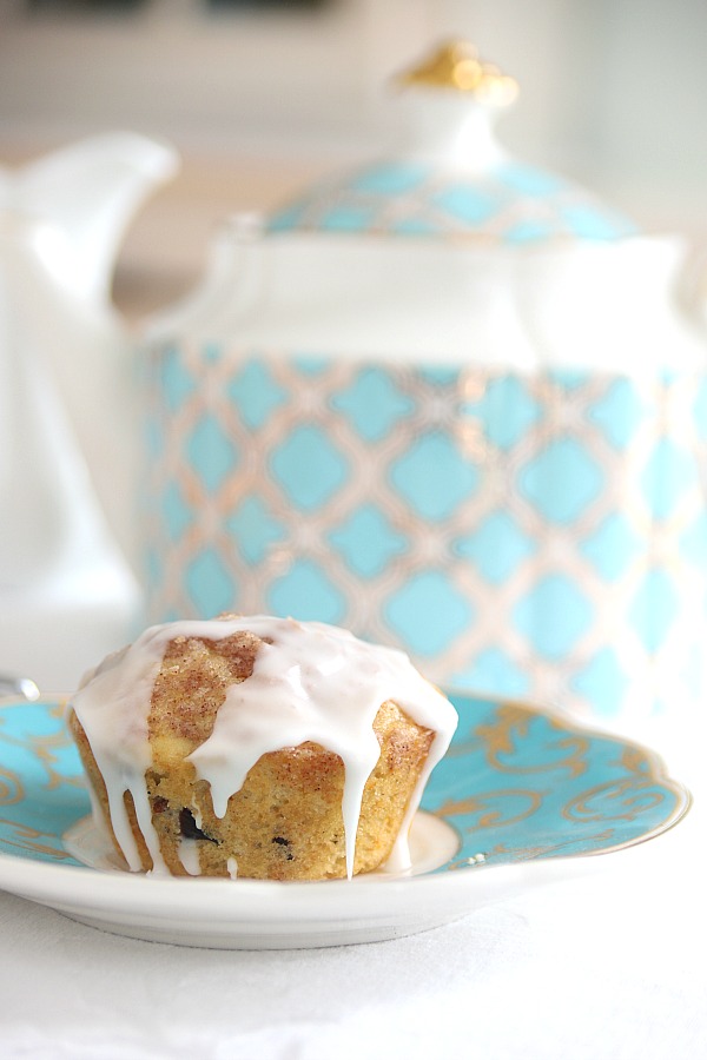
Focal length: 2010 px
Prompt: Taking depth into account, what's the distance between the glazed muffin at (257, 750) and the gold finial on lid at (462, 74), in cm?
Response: 28 cm

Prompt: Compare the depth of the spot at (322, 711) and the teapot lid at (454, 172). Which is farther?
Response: the teapot lid at (454, 172)

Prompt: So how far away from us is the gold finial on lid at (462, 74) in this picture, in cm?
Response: 57 cm

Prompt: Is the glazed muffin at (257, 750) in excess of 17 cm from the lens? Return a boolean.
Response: true

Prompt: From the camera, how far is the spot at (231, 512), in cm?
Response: 54 cm

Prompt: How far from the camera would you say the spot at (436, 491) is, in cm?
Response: 52 cm

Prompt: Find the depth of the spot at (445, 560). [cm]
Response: 52 cm

